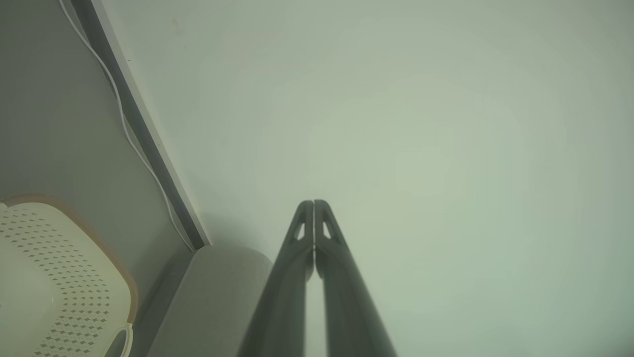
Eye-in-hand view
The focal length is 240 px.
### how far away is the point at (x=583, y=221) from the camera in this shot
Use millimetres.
674 millimetres

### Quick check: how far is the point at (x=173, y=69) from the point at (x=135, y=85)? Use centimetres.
10.8 centimetres

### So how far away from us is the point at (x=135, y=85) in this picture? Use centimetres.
56.1 centimetres

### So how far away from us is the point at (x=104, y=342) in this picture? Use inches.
14.8 inches

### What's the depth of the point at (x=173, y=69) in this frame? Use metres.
0.541 metres

